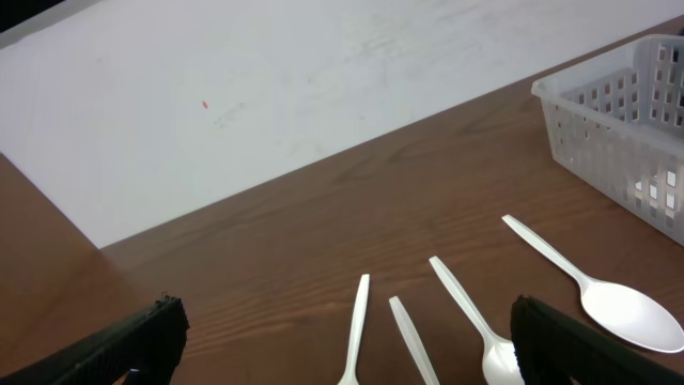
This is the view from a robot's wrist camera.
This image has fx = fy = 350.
In the comparison of the white perforated basket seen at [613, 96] and the white plastic utensil seen at [409, 333], the gripper's nearest is the white plastic utensil.
Relative to the gripper, the spoon seen at [625, 311] is on the right.
The remaining forward travel before the fingers are even with the spoon seen at [625, 311] is four inches.
